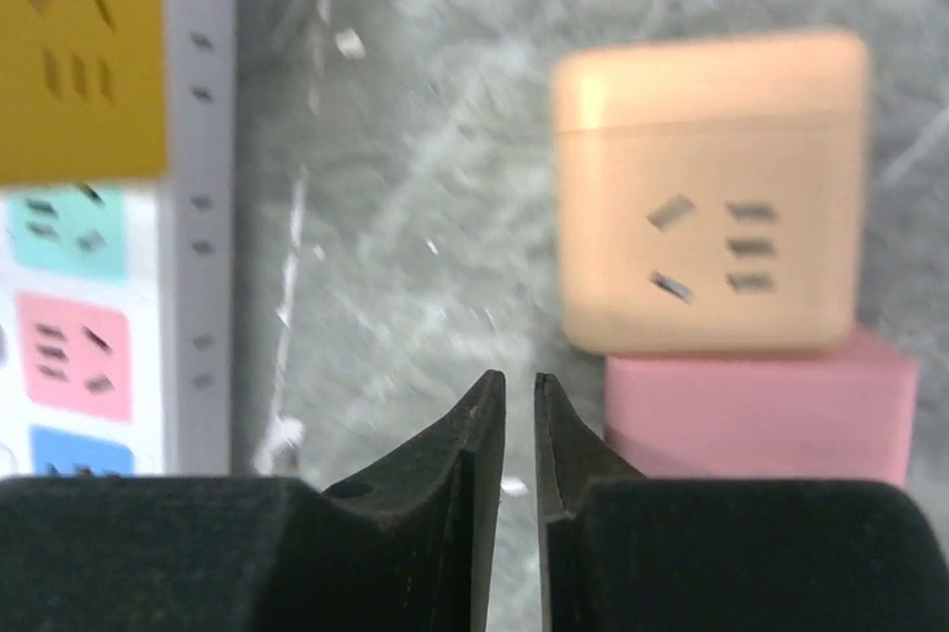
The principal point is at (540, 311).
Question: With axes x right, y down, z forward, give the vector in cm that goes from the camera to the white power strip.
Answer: (-11.9, -1.5, 15.4)

